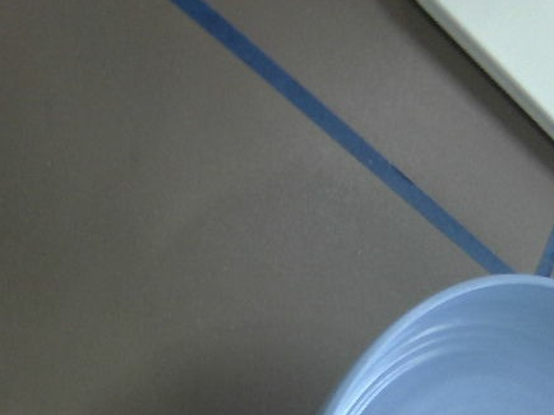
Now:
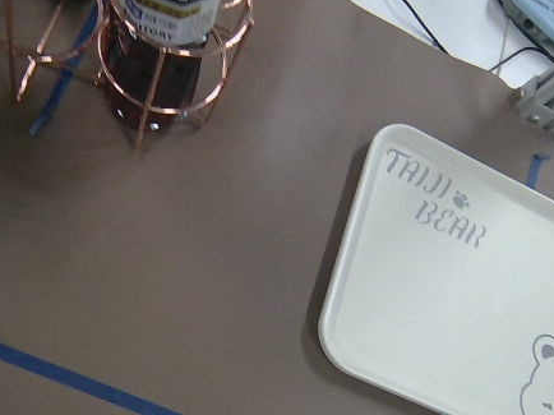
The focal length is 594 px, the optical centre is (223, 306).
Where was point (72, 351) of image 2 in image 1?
out of view
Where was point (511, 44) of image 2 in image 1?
out of view
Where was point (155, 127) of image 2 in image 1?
out of view
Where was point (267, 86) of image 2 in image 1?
out of view
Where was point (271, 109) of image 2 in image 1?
out of view
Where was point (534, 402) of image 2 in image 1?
out of view
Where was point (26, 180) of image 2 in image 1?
out of view
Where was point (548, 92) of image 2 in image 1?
out of view
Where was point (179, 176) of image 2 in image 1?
out of view
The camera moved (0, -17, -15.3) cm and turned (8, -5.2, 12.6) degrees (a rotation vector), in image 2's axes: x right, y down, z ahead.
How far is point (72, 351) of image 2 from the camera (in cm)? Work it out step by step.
In image 1: out of view, so can't triangulate
Depth ≈ 38.9 cm
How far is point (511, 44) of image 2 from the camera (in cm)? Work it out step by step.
In image 1: out of view, so can't triangulate
Depth ≈ 68.9 cm
